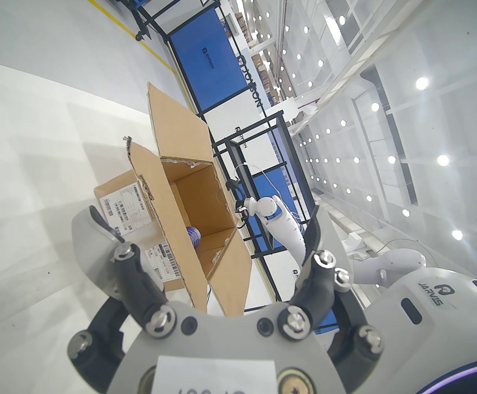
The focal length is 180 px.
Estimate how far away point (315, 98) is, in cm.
476.3
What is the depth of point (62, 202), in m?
0.278
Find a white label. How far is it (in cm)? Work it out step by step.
Location: (125, 208)
Opposite edges: (117, 190), (134, 229)
Span in pixels = √((134 - 117)² + (229 - 190)²) = 43 px
Real span ≈ 7.6 cm
Distance from the camera = focal length · real span / span in pixels = 180 · 7.6 / 43 = 31.8 cm
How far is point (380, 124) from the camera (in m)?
4.074
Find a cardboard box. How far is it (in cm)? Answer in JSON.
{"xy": [183, 190], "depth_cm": 62.0}
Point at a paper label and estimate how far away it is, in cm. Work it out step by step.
Location: (159, 256)
Opposite edges: (154, 246), (169, 280)
Span in pixels = √((169 - 154)² + (280 - 246)²) = 37 px
Real span ≈ 6.6 cm
Distance from the camera = focal length · real span / span in pixels = 180 · 6.6 / 37 = 32.1 cm
